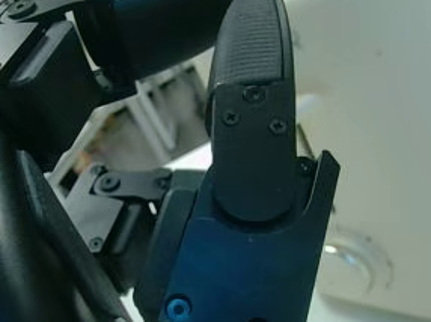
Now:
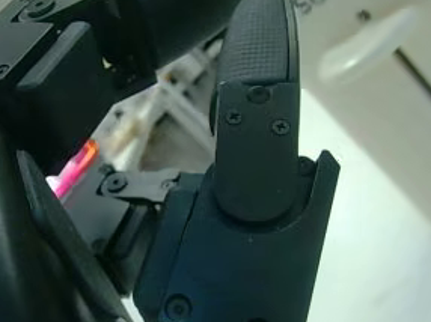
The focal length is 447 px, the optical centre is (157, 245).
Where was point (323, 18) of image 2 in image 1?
hidden
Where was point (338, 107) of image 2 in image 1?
hidden
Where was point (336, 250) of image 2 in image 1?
hidden
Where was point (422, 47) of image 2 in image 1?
[314, 127]
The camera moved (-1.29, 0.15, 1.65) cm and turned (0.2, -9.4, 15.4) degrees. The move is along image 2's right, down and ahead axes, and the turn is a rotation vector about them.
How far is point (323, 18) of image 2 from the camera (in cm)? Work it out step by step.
In image 1: hidden, so can't triangulate
Estimated depth ≈ 15.6 cm
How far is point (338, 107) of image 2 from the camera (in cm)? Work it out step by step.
In image 1: hidden, so can't triangulate
Estimated depth ≈ 18.4 cm
